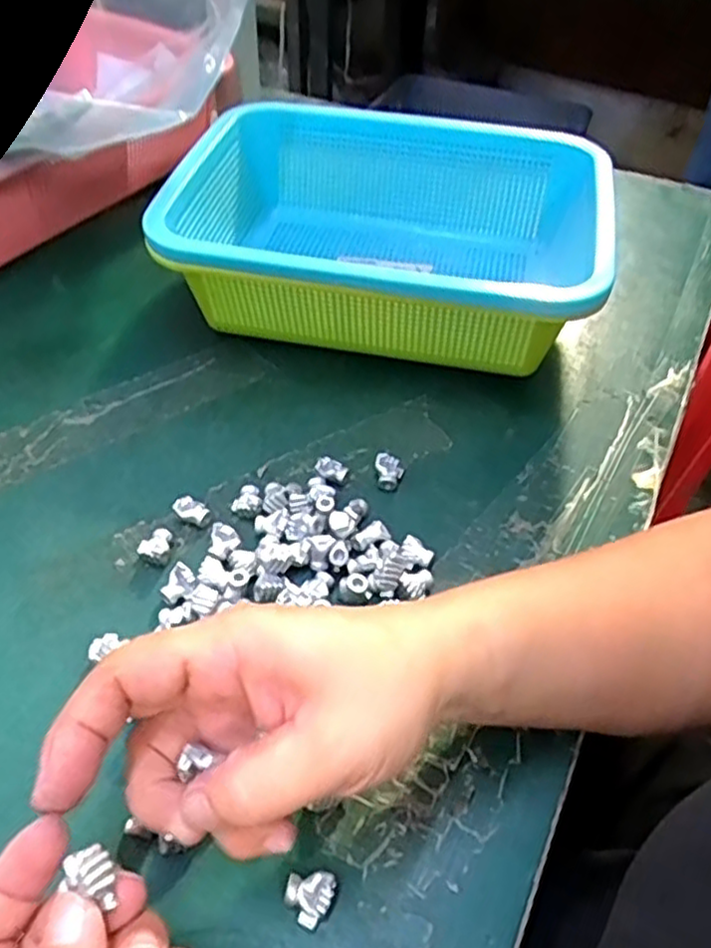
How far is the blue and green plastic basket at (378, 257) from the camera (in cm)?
46.6
